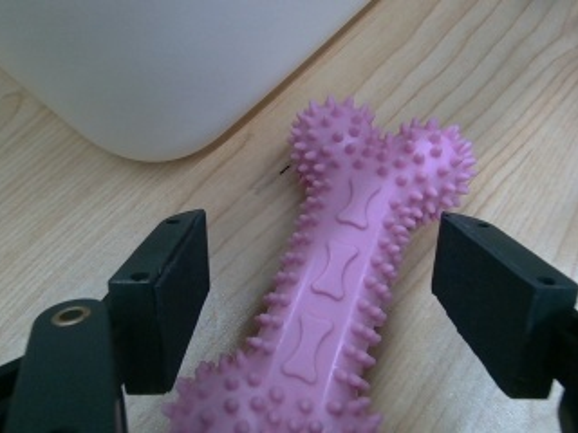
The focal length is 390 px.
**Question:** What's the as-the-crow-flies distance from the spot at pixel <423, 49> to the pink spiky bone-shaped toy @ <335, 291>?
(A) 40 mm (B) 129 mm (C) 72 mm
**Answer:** (B) 129 mm

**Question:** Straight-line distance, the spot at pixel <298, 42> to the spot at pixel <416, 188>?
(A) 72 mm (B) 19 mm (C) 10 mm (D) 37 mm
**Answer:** (A) 72 mm

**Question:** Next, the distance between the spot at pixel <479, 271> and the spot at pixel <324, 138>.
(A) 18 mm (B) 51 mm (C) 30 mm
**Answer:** (B) 51 mm

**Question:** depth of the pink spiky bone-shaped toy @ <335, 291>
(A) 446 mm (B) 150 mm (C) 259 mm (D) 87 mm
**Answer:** (D) 87 mm

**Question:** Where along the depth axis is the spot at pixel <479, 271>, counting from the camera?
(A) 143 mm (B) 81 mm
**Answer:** (B) 81 mm

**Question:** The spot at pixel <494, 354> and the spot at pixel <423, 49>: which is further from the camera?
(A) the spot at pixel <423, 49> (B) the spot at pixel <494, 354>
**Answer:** (A) the spot at pixel <423, 49>

